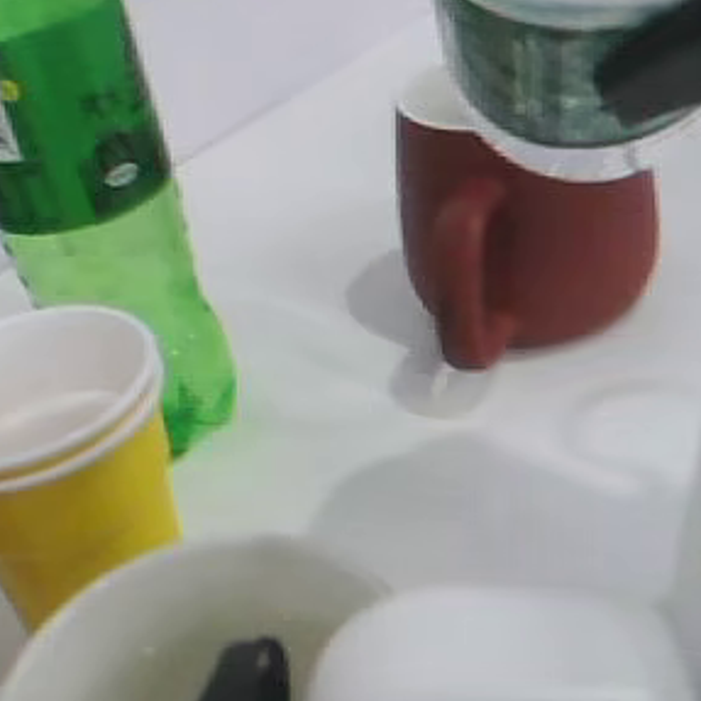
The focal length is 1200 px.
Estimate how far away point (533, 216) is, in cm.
38.6
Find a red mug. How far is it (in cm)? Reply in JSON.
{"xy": [521, 257], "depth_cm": 39.5}
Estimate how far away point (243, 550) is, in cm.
24.3
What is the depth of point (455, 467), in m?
0.380
